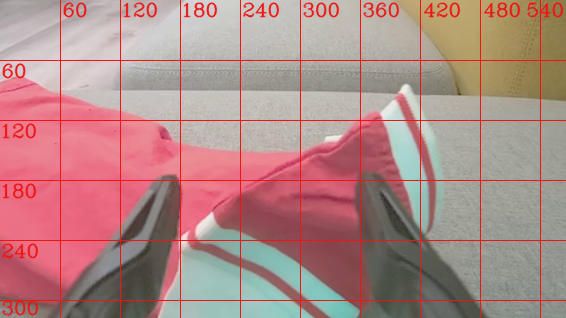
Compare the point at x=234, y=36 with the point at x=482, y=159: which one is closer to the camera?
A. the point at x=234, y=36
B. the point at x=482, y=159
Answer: B
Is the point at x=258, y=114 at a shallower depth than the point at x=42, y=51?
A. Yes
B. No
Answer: A
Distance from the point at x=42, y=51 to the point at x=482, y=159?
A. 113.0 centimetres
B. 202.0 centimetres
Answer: B
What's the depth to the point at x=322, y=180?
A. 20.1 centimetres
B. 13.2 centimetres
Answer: B
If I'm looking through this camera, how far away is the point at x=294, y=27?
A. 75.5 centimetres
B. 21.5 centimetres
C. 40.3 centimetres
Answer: A
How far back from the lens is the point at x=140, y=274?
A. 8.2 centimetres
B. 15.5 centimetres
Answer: A
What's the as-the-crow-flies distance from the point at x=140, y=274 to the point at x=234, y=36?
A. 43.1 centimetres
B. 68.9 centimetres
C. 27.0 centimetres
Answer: B
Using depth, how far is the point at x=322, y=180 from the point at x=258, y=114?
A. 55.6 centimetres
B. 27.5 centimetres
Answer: B
